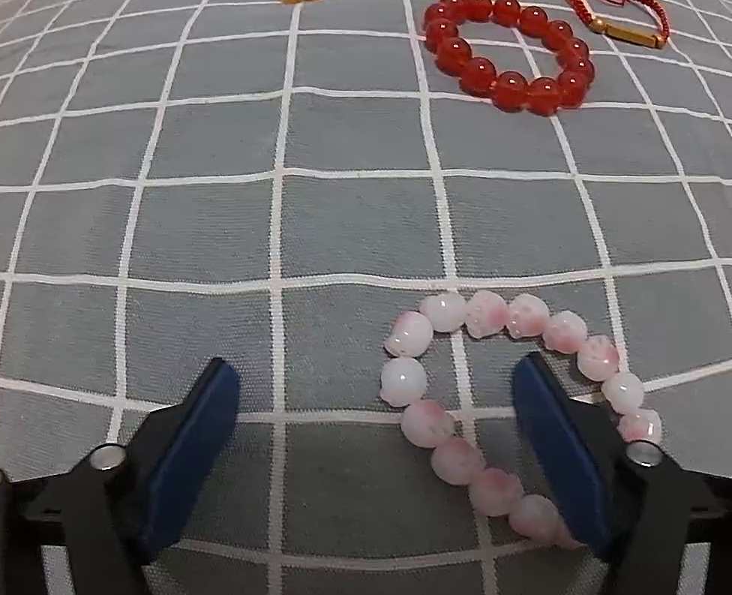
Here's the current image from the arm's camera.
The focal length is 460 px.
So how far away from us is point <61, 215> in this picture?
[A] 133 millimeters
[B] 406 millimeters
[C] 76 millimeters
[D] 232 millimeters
A
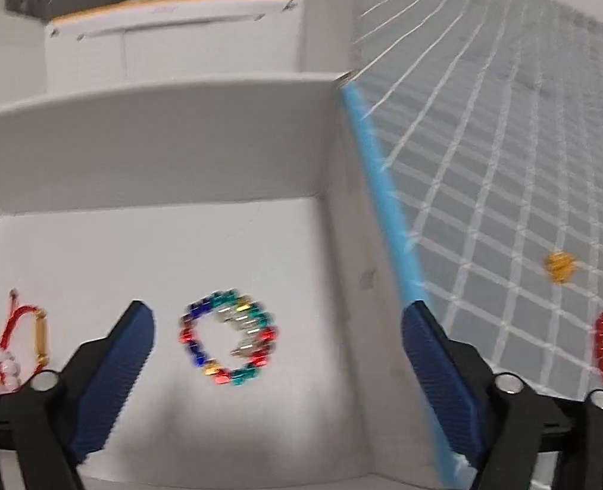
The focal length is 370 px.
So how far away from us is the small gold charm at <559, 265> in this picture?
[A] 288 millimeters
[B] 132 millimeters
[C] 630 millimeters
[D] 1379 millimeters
A
